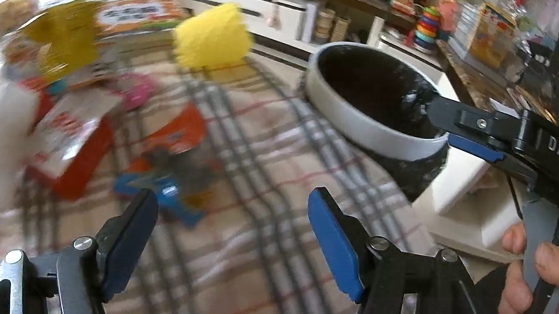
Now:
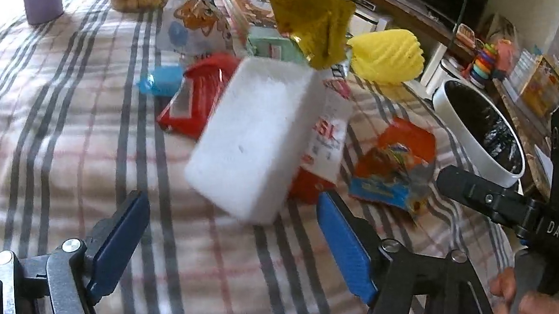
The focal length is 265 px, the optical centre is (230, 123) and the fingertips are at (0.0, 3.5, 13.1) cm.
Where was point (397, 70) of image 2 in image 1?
[213, 52]
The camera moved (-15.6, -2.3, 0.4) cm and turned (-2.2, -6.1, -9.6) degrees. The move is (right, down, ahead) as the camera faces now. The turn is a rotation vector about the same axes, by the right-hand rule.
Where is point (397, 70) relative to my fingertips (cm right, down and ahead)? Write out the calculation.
In image 1: (213, 52)
Lens distortion: too large to triangulate
Depth by eye ≈ 23.9 cm
Right of the camera ≈ 18.0 cm
Down from the camera ≈ -5.8 cm
Offset = (right, down, depth) - fingertips = (18.0, -5.8, 23.9) - (0.0, 3.5, 13.1) = (18.0, -9.3, 10.8) cm
If I closed now, would that point be between the fingertips? no
